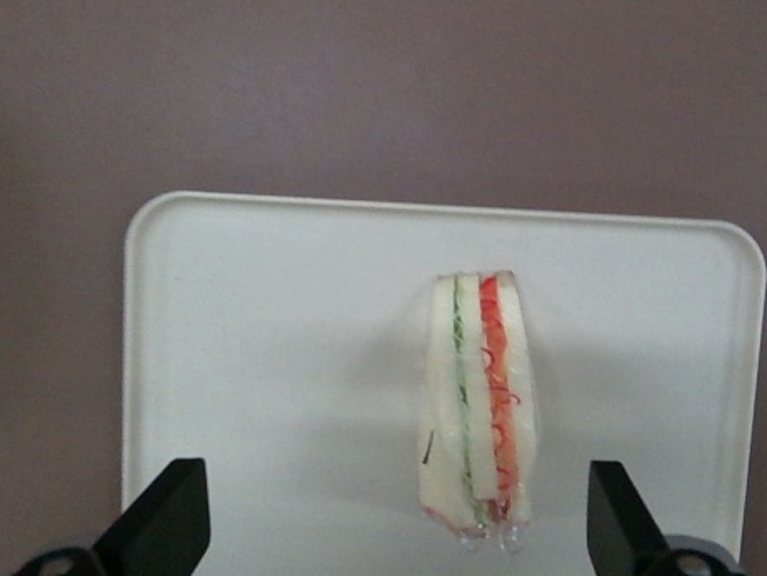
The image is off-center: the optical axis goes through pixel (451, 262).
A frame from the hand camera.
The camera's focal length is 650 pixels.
1. Give the 3D coordinates of the sandwich relative to the camera origin, in centimeters, with the axis convention x right, y down, z forward.
1.4, 7.4, 33.1
